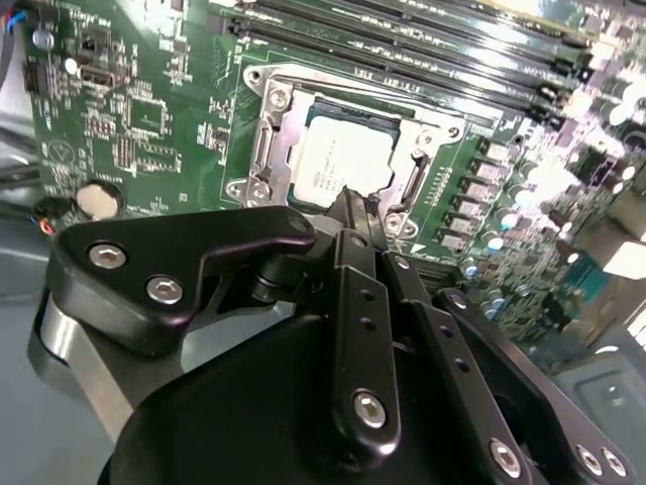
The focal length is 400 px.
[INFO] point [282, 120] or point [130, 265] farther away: point [282, 120]
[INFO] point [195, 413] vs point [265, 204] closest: point [195, 413]
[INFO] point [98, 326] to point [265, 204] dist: 0.136 m
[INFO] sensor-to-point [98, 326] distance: 0.069 m
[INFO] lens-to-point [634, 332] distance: 0.199 m
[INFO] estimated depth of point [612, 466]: 0.080 m
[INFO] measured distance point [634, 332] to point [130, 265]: 0.234 m
